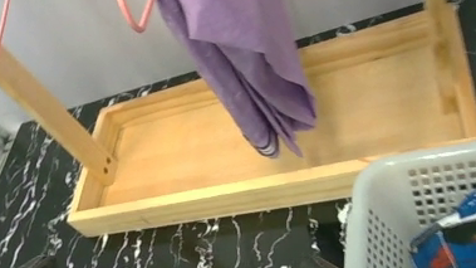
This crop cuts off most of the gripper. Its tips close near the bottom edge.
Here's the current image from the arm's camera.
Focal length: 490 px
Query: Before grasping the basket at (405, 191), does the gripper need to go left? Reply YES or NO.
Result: NO.
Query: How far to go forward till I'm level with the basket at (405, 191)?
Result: Approximately 0.242m.
